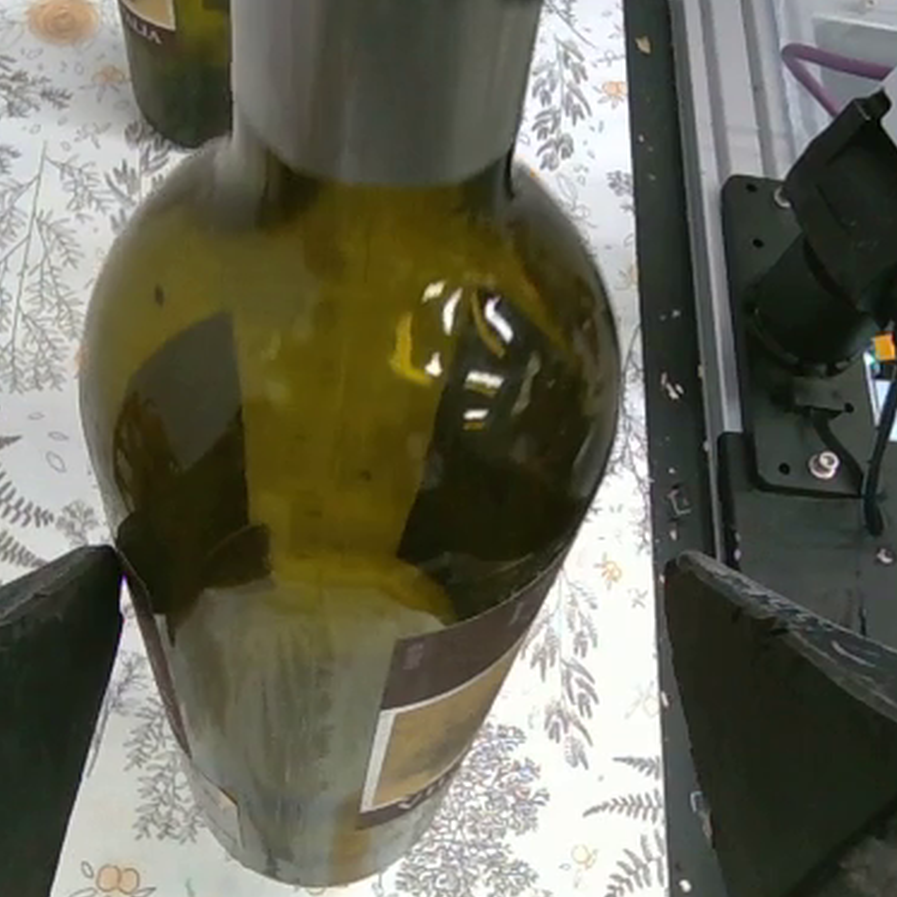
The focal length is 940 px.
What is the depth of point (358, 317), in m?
0.094
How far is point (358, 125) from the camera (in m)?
0.080
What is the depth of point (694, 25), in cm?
61.3
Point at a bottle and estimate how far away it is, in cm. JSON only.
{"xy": [351, 372], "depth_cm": 9.6}
